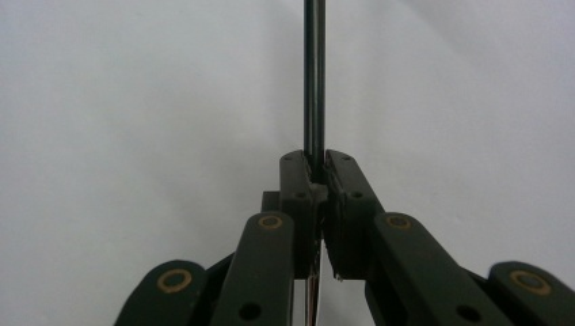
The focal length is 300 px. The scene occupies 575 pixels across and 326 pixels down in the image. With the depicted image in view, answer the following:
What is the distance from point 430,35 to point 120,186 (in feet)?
0.547

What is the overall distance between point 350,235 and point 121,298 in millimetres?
133

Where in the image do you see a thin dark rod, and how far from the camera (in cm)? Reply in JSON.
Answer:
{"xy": [312, 75], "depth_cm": 9.2}

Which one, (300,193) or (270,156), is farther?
(270,156)

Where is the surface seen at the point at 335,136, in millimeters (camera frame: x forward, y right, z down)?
(137, 23, -12)

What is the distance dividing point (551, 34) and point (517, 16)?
16 millimetres

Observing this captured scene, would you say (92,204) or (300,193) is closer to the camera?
(300,193)

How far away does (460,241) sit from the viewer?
12.8 cm

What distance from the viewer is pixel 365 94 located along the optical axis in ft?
0.446

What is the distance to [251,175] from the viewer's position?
0.141m

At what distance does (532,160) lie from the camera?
0.413 feet

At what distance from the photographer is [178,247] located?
144 millimetres

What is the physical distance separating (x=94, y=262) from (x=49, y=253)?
26 millimetres

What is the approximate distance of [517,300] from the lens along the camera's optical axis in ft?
0.165

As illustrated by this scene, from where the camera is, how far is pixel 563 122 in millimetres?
125

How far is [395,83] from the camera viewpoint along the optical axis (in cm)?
13.4

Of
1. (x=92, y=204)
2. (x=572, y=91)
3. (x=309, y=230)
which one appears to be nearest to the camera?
(x=309, y=230)

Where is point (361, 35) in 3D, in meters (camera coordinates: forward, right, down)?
(0.137, 0.035, -0.059)
